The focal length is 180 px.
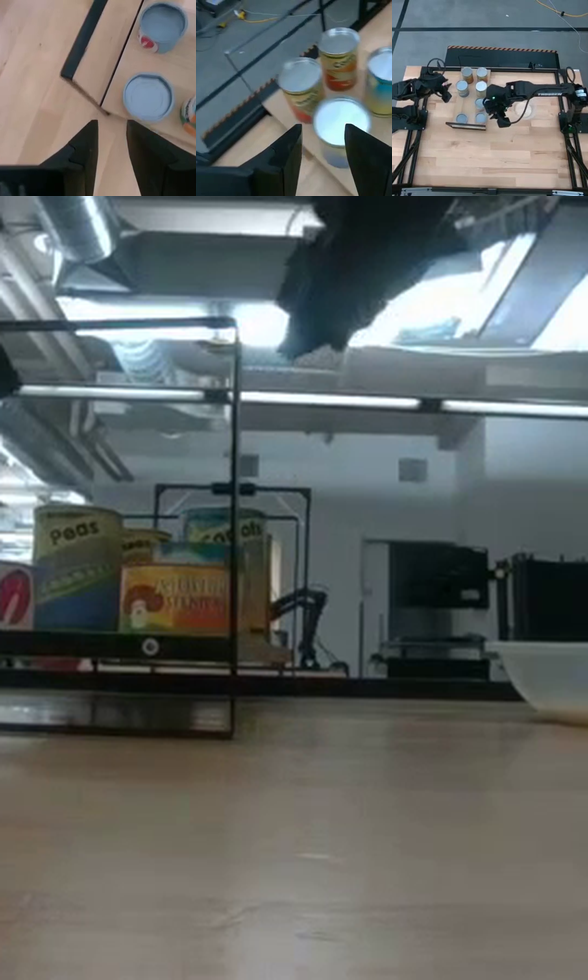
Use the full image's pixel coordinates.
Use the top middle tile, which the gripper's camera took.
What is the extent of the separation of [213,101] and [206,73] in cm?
44.9

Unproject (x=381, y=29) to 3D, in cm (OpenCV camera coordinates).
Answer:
(26.4, -20.7, 51.0)

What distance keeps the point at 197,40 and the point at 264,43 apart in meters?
1.081

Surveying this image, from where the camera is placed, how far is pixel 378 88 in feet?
0.840

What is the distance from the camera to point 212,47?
2365mm

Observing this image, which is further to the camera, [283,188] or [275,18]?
[275,18]

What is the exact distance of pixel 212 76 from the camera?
201.2 cm

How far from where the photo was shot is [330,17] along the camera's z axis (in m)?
2.010

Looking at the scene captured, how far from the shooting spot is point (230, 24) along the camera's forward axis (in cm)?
261.1

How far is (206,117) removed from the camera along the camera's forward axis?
169.4 cm

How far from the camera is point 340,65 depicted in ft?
0.961

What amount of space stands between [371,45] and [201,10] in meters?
2.880

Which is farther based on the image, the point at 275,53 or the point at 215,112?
the point at 275,53

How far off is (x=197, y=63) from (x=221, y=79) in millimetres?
534

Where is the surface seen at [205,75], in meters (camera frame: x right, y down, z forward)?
(-0.989, -0.253, 2.046)

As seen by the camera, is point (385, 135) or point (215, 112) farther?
point (215, 112)

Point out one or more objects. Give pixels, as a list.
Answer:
- white-topped can [340,129]

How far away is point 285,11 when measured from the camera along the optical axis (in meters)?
2.454
